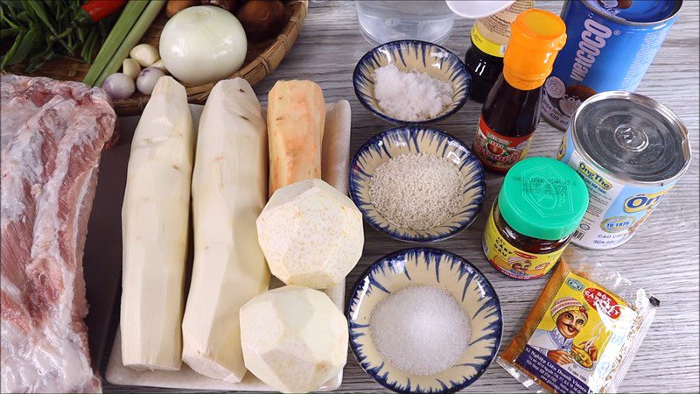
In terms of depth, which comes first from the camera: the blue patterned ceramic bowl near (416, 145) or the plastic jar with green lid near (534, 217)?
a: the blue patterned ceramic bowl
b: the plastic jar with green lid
b: the plastic jar with green lid
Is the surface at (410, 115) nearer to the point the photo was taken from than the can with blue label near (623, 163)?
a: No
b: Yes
a: No
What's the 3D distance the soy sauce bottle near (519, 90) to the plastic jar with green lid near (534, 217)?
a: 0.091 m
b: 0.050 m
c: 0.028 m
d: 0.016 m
a: 0.091 m
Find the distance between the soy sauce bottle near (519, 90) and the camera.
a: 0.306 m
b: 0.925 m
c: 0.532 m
c: 0.532 m
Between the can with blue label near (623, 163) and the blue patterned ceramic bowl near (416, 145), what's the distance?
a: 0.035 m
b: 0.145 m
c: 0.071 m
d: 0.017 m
b: 0.145 m
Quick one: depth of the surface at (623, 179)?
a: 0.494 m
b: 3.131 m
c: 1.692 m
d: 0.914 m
a: 0.494 m
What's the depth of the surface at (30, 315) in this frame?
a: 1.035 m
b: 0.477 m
b: 0.477 m
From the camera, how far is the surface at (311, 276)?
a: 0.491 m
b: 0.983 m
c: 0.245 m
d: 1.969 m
a: 0.491 m
